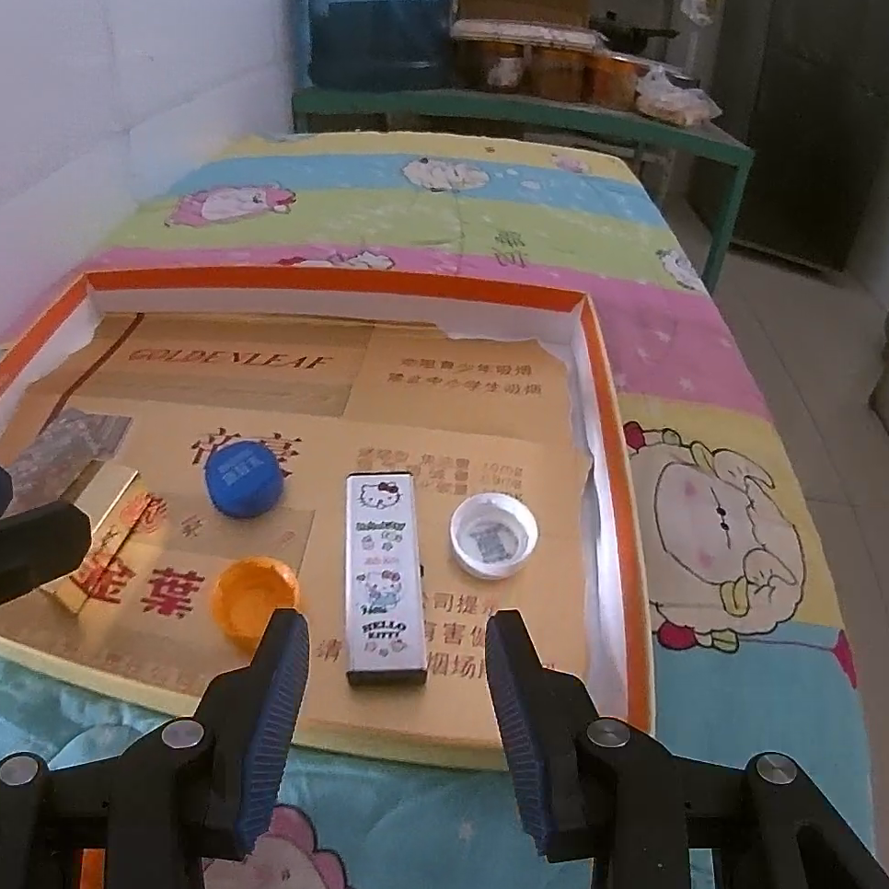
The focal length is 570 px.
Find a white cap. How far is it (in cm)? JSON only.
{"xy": [495, 535], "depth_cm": 19.7}
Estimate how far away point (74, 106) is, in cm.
34.2
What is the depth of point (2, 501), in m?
0.146
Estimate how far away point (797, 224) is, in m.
1.507
